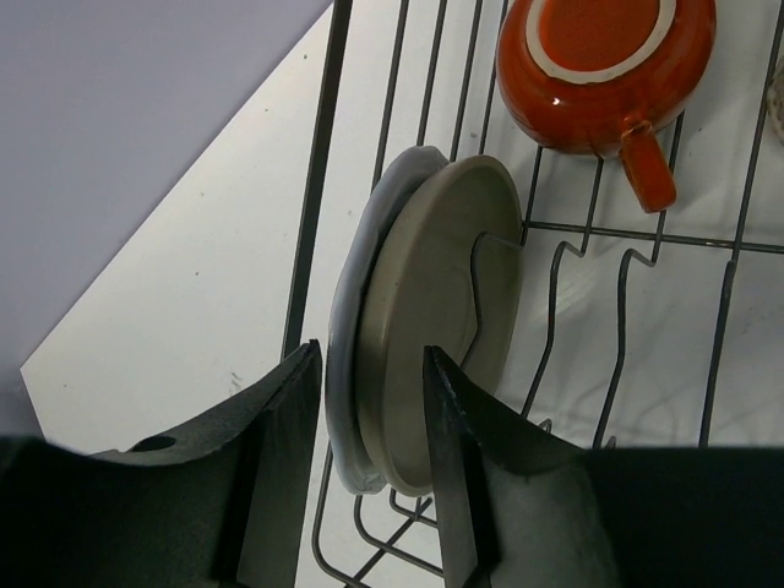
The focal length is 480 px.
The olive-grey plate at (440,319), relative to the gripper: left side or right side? Right
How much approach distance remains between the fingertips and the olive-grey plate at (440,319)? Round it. 0.04 meters
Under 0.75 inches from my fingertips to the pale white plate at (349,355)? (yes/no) Yes
